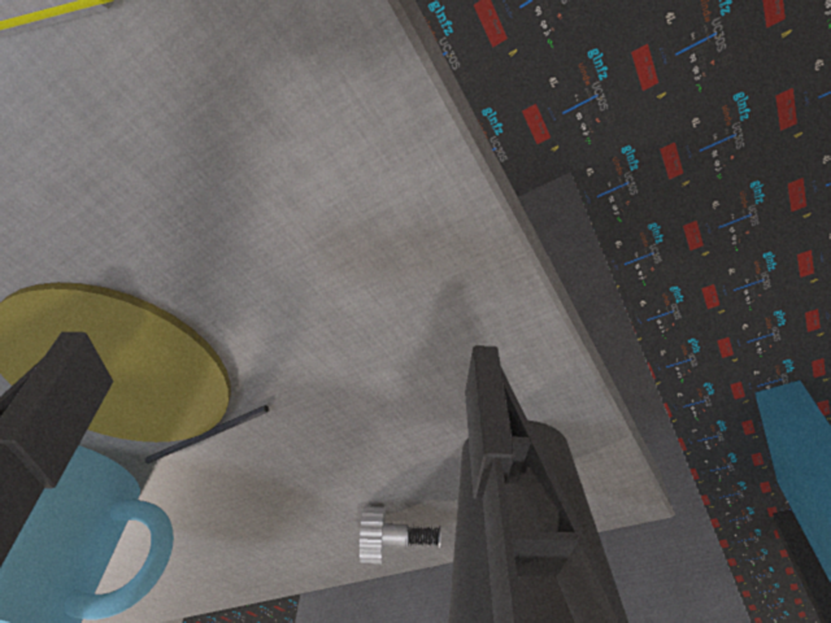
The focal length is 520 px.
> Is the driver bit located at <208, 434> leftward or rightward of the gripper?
left
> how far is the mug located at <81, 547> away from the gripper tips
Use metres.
0.181 meters
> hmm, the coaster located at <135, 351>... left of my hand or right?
left
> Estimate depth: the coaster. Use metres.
0.203 meters
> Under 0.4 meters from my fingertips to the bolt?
yep
